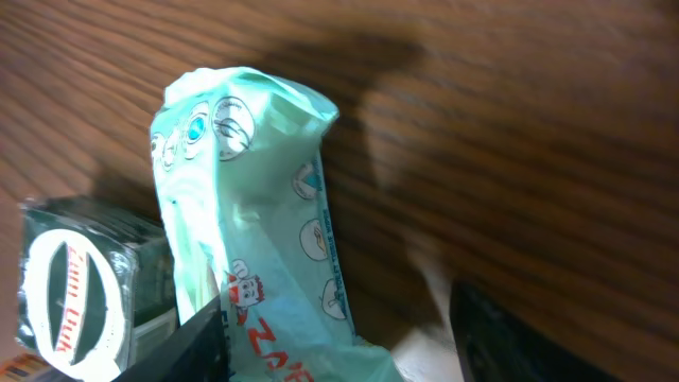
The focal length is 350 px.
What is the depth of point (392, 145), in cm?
10.1
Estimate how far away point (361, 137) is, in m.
0.104
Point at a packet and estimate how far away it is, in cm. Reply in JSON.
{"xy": [241, 122], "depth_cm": 8.2}
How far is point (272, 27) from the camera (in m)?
0.113
